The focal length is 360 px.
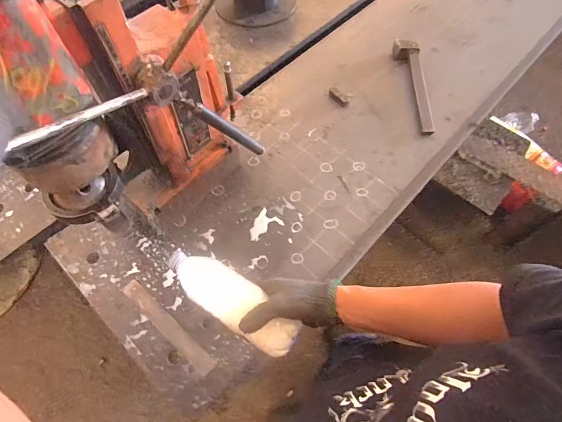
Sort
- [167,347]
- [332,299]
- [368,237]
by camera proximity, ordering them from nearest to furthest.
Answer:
[332,299]
[167,347]
[368,237]

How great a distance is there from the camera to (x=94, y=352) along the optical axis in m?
1.41

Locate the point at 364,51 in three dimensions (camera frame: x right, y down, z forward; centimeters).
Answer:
(23.9, -45.8, 101.3)

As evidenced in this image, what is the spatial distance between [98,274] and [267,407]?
90.0cm

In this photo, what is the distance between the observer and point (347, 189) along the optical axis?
2.672 feet

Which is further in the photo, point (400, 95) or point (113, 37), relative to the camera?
point (400, 95)

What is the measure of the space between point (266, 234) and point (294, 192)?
11.8cm

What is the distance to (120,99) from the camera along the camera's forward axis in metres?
0.42

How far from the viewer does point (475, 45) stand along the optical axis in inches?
41.39

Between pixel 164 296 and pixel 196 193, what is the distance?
231 millimetres

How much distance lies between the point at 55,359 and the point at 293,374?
91.7 cm

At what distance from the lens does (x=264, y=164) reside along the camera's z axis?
0.84 meters

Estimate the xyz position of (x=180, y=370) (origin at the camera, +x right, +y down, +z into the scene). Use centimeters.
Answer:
(-17.8, 28.0, 64.0)

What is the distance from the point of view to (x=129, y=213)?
2.419ft

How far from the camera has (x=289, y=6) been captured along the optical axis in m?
1.12

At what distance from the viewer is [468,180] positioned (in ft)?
4.17

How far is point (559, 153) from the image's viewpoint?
2.17 m

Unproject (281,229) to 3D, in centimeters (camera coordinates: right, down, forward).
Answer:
(0.1, 3.9, 76.8)

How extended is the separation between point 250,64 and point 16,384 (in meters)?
1.42

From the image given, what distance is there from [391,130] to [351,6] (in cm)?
48.6

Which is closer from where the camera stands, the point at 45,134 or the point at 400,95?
the point at 45,134

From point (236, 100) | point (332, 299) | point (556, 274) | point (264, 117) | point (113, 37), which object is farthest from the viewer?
point (264, 117)

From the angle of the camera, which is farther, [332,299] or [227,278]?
[227,278]
